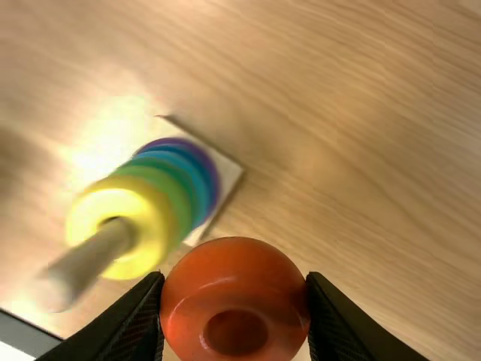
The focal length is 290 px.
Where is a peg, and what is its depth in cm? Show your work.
Pixel: (93, 259)
Opposite edges: (70, 249), (97, 278)
Size in the image = sqrt((97 - 70)^2 + (278 - 249)^2) = 40 px
Real size ≈ 1.4 cm
Distance from the camera = focal length * real size / size in the image = 290 * 1.4 / 40 = 10.2 cm
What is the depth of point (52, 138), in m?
0.262
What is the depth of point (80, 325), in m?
0.060
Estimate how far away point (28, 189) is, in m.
0.271
